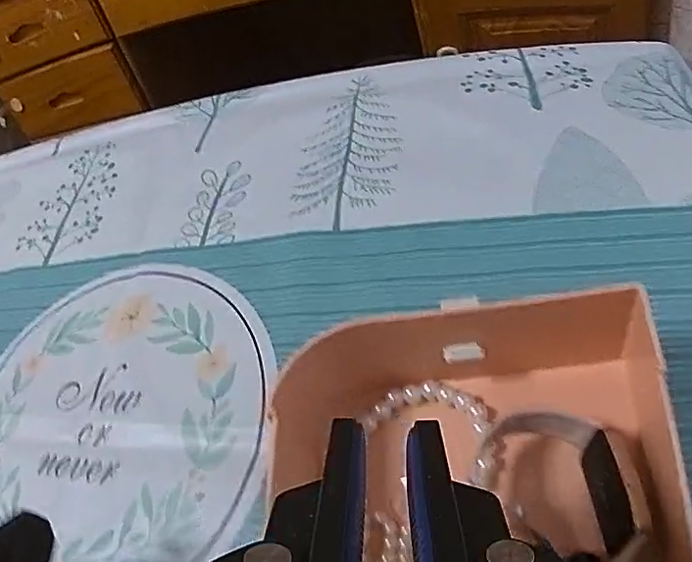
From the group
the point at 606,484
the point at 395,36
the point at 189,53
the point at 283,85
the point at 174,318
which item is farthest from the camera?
the point at 189,53

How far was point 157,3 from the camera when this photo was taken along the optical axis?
846 mm

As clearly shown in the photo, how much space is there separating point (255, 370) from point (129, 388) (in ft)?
0.229

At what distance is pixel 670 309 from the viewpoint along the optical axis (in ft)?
0.771

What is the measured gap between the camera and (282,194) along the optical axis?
0.349m

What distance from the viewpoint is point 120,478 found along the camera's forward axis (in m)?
0.256

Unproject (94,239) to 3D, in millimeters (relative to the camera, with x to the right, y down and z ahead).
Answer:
(-168, -28, 377)

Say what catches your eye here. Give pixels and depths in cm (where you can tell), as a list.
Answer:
- pearl necklace (433, 401)
- pale pink smartwatch (610, 489): 17.7 cm
- peach jewelry box (551, 328): 21.0 cm

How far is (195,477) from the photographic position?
0.247 metres

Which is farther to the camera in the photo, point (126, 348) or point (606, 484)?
point (126, 348)

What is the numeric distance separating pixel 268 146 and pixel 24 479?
9.86 inches

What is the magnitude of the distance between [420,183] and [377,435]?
149 mm

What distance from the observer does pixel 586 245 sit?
0.268 m

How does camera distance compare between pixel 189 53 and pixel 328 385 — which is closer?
pixel 328 385

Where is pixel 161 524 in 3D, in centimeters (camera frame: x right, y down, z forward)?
(-8.1, 10.4, 23.6)

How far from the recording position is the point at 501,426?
0.195 m

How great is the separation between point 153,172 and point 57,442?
0.204m

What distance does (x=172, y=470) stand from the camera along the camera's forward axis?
0.252m
